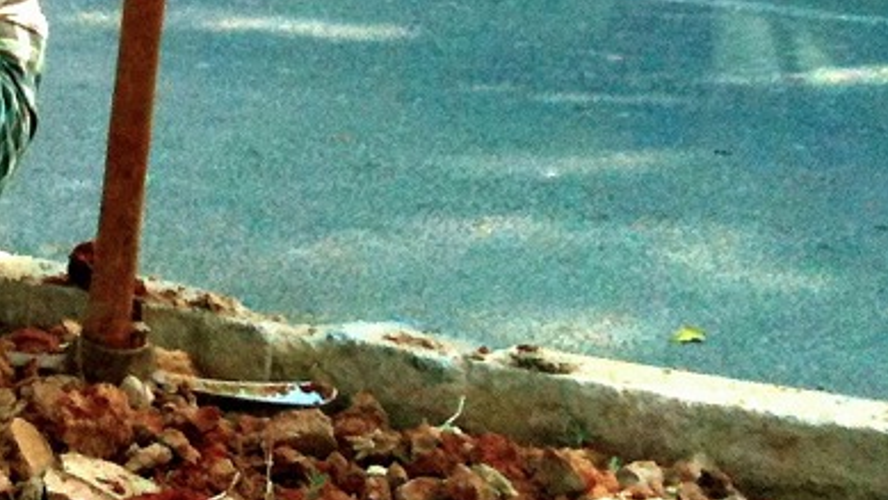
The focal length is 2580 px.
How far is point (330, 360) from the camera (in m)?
3.309
